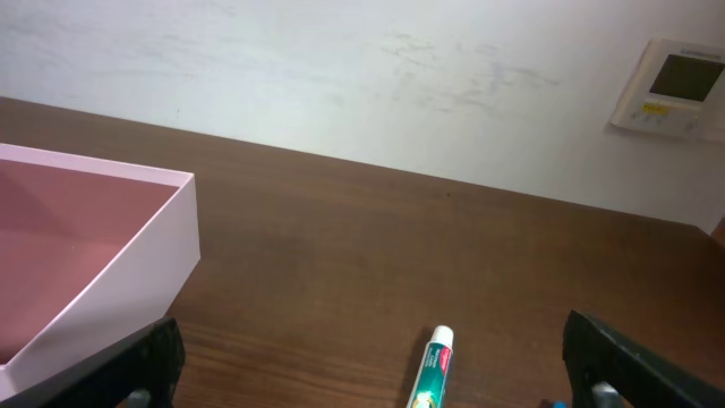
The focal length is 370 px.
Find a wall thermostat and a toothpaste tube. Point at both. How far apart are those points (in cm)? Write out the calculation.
Wall thermostat: pixel (671, 87), depth ≈ 52.7 cm
Toothpaste tube: pixel (431, 368), depth ≈ 26.9 cm
Offset across the image ≈ 49.2 cm
Depth offset = 52.7 - 26.9 = 25.8 cm
Straight-line distance = sqrt(offset across the image^2 + depth offset^2) = sqrt(49.2^2 + 25.8^2) = 55.6 cm
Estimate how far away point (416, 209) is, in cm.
52.4
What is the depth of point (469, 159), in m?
0.617
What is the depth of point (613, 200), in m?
0.626
